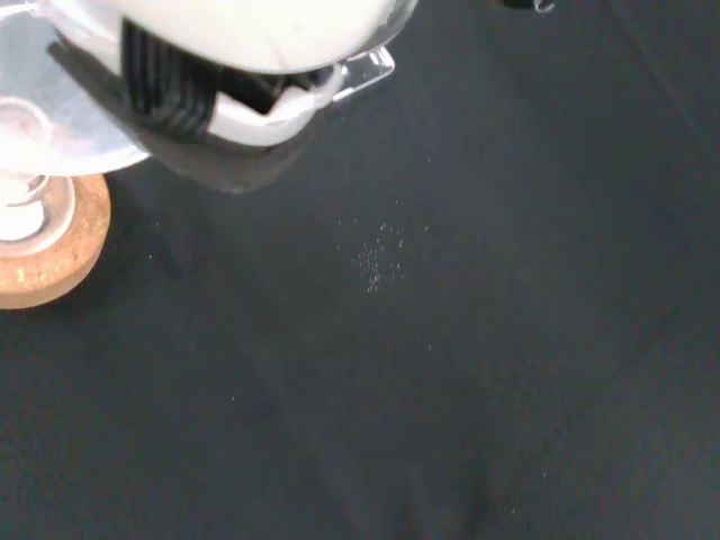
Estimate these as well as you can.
1. Range to the point at (304,412)?
A) 103.3 in B) 26.8 in C) 52.7 in D) 13.7 in
D
2. Quick one: how much further out is the point at (623,259) than the point at (47,276)?
A) 7.6 in B) 27.4 in C) 4.0 in D) 14.4 in
A
3. How far off is the point at (5,423) from whoever took this picture?
A) 11.4 in B) 1.3 in C) 2.7 in D) 5.6 in
A
4. Tell me how far into the scene the point at (128,154) sits, measured from the camera.
A) 3.6 in B) 7.4 in
B
5. Judging from the image, how far is the point at (386,446) from the point at (47,276)?
A) 7.3 in B) 1.0 in C) 1.9 in D) 3.8 in
A
6. Distance from camera: which is greater, the point at (386,446) or the point at (693,146)?
A) the point at (693,146) B) the point at (386,446)
A
